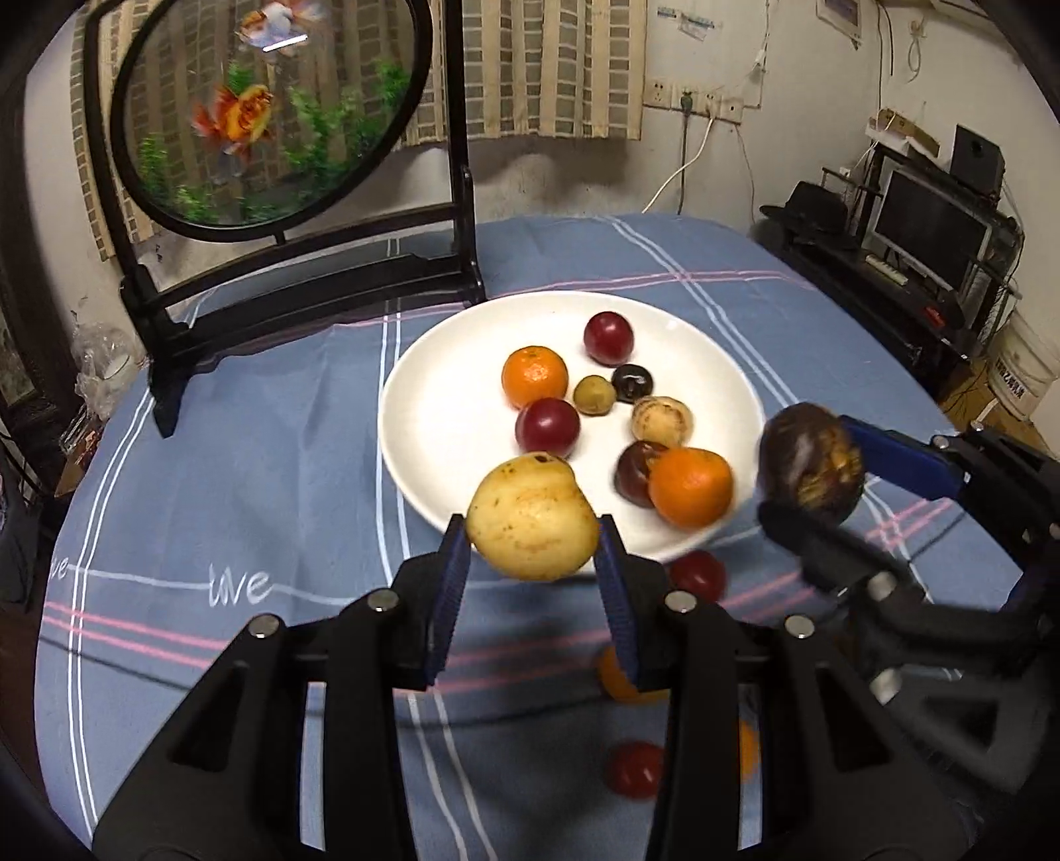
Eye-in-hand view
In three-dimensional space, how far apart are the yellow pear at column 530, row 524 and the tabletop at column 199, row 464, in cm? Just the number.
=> 30.5
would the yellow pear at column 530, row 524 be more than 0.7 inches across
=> Yes.
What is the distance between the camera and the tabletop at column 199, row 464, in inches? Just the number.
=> 9.8
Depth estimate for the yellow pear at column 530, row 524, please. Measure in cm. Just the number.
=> 10.2
